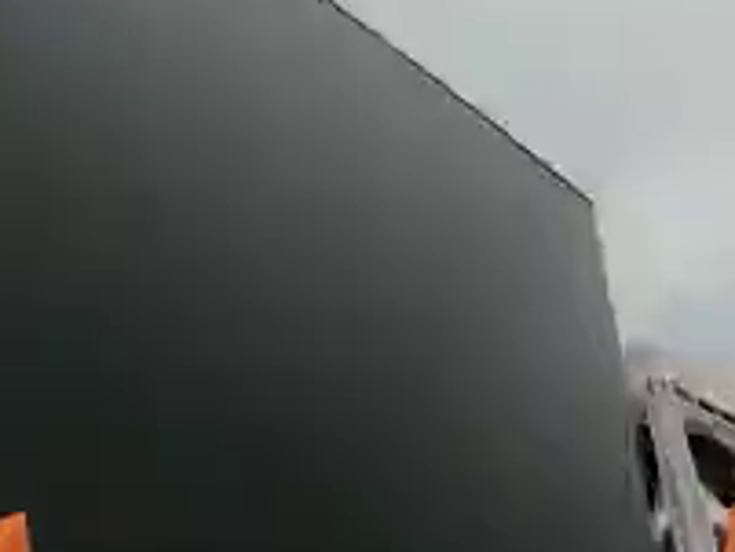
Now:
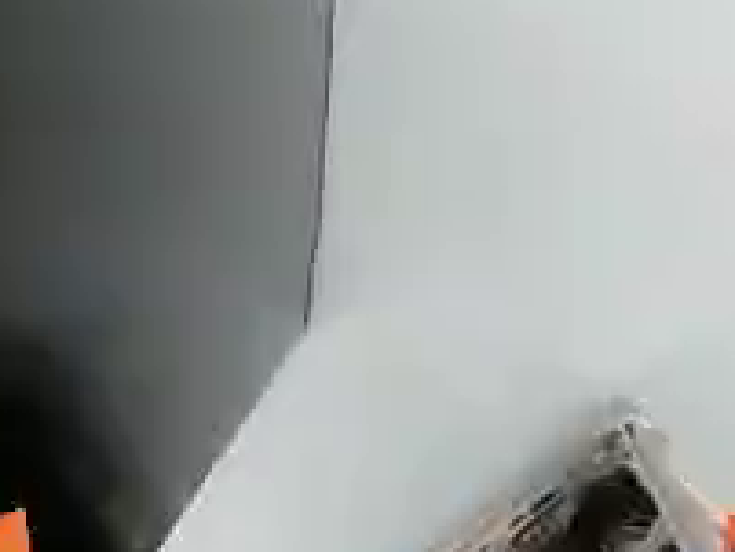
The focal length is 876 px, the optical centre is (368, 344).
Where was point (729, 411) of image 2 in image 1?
out of view
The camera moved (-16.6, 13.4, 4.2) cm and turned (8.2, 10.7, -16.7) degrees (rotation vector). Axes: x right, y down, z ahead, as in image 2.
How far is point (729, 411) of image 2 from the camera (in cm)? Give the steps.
In image 1: out of view, so can't triangulate
Depth ~ 87.1 cm
